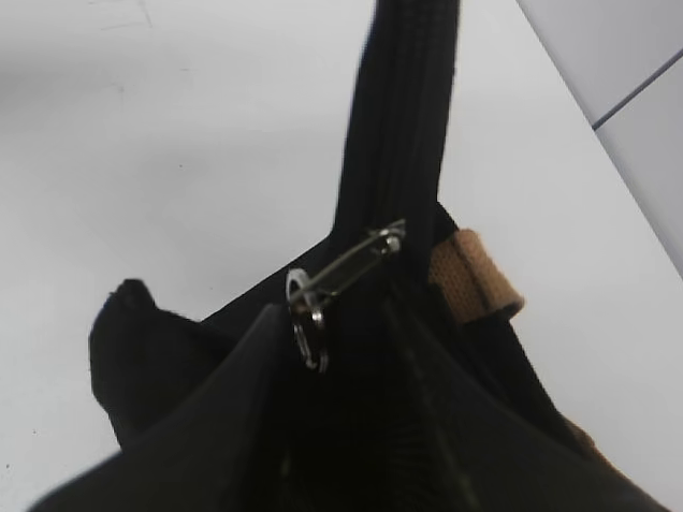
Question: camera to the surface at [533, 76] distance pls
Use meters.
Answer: ~0.446 meters.

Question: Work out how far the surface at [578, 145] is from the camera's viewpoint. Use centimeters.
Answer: ~42.8 centimeters.

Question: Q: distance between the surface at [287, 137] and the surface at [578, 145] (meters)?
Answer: ~0.237 meters.

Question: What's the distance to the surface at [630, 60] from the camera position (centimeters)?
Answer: ~40.2 centimeters.

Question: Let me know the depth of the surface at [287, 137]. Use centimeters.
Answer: ~37.9 centimeters.

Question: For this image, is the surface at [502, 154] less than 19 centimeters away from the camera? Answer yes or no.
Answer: No.

